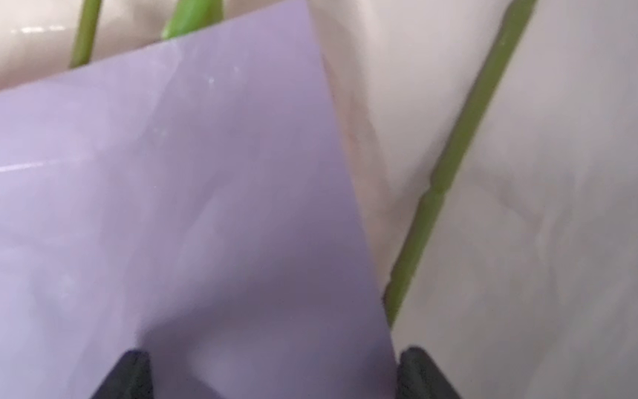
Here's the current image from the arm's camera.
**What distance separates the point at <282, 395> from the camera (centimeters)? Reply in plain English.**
In this image, the depth of the point at <282, 395> is roughly 11 centimeters.

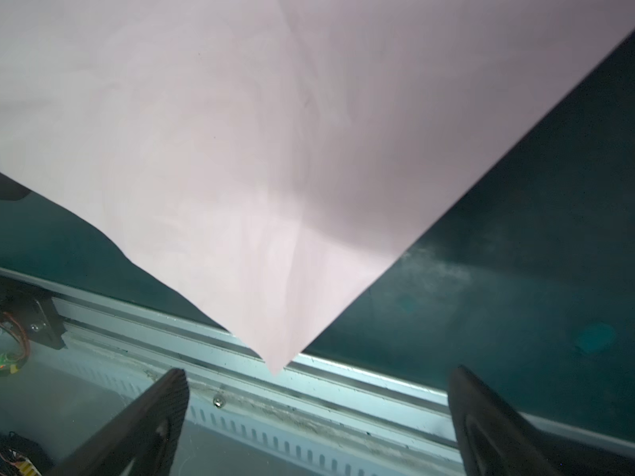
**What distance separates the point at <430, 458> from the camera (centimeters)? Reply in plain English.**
In this image, the depth of the point at <430, 458> is roughly 20 centimeters.

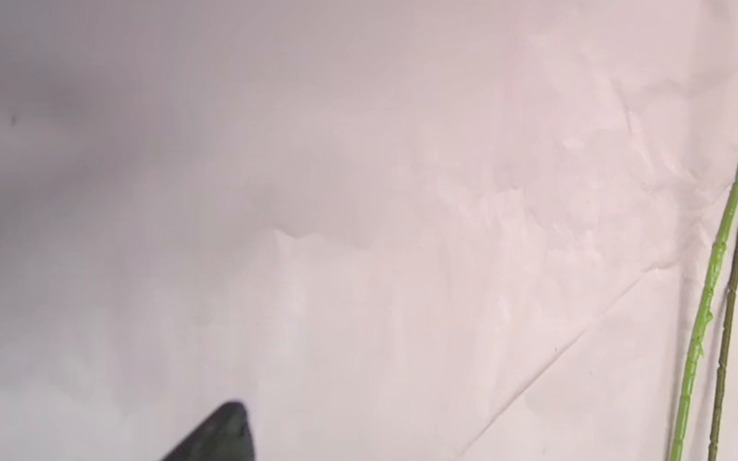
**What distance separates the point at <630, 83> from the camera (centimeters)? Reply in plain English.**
In this image, the depth of the point at <630, 83> is roughly 23 centimeters.

